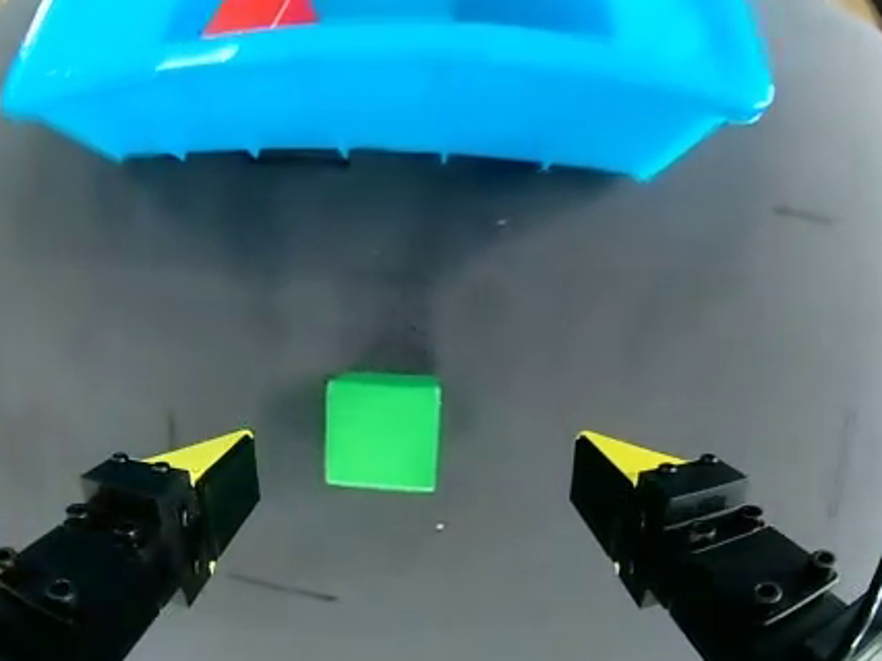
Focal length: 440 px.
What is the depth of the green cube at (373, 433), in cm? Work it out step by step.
True span ~ 3.1 cm
Edges: (324, 433), (442, 433)
Span in the image = 442 - 324 = 118 px
Depth = focal length * true span / span in the image = 440 * 3.1 / 118 = 11.6 cm
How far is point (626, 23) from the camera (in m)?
0.138
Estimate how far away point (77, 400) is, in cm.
14.3
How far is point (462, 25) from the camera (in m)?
0.075
